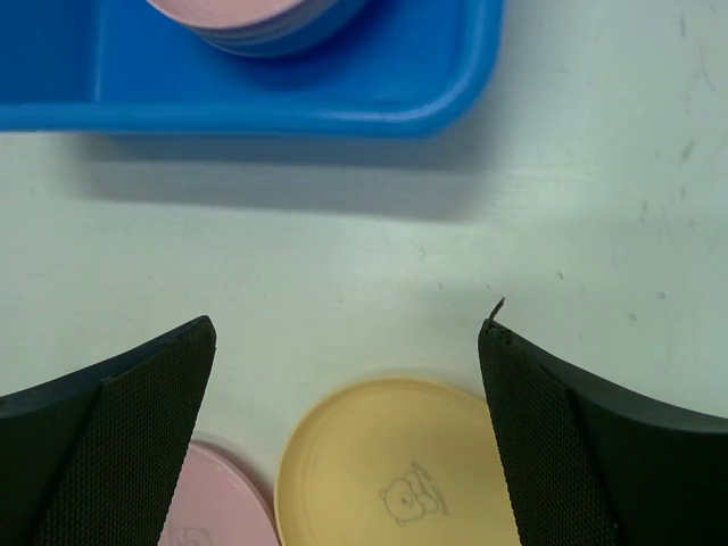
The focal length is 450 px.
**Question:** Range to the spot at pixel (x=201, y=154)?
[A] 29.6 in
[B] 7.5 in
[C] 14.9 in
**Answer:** C

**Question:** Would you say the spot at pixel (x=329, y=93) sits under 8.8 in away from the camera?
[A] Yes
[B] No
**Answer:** B

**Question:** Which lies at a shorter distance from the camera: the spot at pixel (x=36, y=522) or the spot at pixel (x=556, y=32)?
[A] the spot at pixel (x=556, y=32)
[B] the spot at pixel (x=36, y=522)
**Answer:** B

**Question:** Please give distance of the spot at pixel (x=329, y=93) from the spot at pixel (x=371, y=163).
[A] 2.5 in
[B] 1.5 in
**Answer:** A

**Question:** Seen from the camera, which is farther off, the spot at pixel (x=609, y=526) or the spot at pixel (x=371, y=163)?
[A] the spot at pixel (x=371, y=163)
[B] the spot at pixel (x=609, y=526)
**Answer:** A

